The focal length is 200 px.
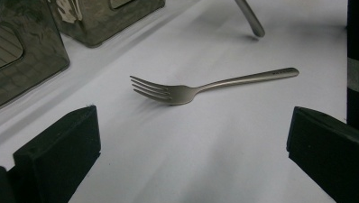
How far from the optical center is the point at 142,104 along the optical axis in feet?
0.579

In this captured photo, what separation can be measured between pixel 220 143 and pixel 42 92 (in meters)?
0.162

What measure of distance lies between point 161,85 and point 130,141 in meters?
0.062

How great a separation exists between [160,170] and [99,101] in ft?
0.273

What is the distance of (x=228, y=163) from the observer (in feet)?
0.497

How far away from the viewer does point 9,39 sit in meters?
0.139

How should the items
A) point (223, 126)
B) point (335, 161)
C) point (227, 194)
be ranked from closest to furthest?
point (335, 161)
point (227, 194)
point (223, 126)

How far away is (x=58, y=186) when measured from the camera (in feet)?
0.203

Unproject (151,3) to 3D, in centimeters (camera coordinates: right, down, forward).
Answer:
(-3.9, -13.4, 26.6)

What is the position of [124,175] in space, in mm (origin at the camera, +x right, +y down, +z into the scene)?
(-38, 52, 136)

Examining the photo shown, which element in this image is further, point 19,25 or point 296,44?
point 296,44

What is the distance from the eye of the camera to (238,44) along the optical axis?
257 mm

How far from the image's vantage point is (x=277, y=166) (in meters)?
0.155

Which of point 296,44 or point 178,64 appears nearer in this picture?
point 178,64

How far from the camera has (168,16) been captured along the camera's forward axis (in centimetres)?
28.2

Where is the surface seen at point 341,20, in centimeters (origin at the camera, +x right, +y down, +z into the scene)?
(27.9, -14.0, 34.0)

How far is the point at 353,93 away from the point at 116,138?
0.844 feet

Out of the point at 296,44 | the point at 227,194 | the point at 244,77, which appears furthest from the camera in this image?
the point at 296,44

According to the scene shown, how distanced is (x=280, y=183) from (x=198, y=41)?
0.180 metres

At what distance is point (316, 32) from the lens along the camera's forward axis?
302 mm

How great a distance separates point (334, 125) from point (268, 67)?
7.10 inches

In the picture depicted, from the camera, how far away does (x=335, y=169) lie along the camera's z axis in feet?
0.211
